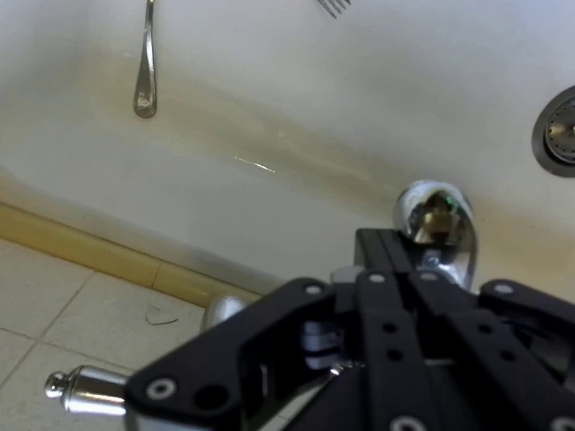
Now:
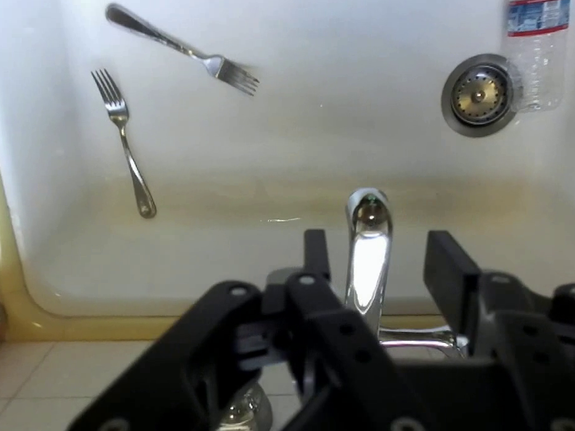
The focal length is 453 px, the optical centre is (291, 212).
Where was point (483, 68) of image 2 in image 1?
out of view
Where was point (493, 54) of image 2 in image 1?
out of view
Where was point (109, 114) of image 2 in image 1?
out of view
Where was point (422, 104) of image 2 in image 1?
[516, 112]
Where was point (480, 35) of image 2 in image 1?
out of view
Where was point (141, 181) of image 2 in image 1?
[151, 69]
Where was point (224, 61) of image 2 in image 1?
out of view
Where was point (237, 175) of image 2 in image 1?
[270, 108]
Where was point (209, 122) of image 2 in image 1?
[263, 29]
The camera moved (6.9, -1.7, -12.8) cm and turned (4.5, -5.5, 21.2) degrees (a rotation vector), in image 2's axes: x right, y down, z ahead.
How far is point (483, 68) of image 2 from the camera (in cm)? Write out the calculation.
Same point in image 1: out of view, so can't triangulate
Depth by eye ≈ 60.7 cm
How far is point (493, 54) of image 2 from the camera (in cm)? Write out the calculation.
Same point in image 1: out of view, so can't triangulate
Depth by eye ≈ 60.1 cm
